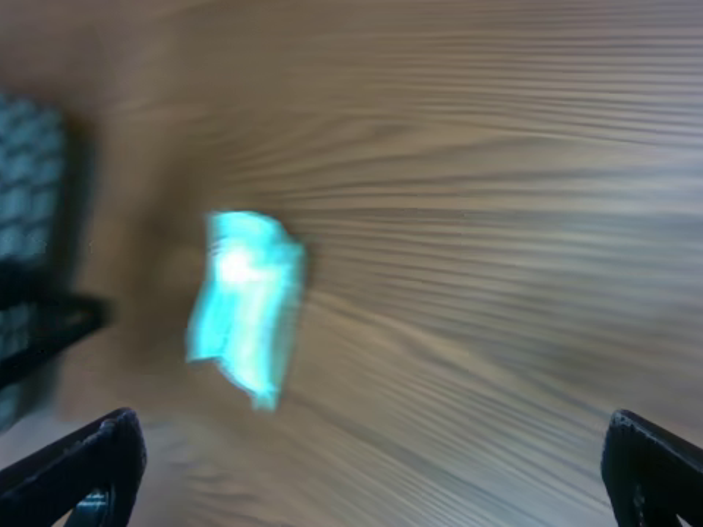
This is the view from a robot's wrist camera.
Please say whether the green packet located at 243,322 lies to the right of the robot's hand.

No.

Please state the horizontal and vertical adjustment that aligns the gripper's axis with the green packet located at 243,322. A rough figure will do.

9 cm to the left and 10 cm down.

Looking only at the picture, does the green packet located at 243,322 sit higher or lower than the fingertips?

Higher.

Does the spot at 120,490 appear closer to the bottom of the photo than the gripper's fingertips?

Yes.

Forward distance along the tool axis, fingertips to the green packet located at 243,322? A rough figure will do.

20 cm.

